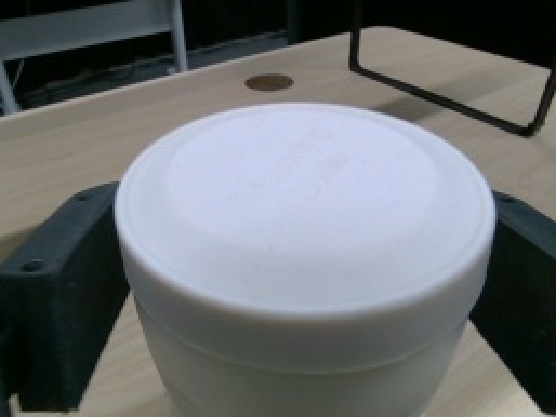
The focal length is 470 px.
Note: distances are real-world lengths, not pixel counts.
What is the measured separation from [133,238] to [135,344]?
5.94 inches

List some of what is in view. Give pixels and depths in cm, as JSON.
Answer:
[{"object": "white cap", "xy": [303, 191], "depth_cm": 7.8}]

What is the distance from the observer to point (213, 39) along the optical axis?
223.2 centimetres

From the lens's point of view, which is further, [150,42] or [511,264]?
[150,42]

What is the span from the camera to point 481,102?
40.8 centimetres

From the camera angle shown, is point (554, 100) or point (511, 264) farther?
point (554, 100)

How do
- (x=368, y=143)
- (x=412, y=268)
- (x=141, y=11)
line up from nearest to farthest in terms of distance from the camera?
(x=412, y=268) → (x=368, y=143) → (x=141, y=11)

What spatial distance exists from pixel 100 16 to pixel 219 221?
1882 millimetres

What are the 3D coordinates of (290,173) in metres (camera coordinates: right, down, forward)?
(0.002, -0.006, 0.082)

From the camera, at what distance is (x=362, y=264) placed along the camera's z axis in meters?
0.065

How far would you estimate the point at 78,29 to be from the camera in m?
1.662

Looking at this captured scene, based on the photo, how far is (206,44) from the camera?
2.219 meters

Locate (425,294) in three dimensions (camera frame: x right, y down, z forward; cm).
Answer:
(1.9, 1.1, 6.3)

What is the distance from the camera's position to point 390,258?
66 millimetres

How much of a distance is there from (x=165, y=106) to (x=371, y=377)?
382 mm

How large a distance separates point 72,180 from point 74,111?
11.8cm

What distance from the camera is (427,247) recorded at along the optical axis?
0.068m

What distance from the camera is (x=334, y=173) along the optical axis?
0.268 ft
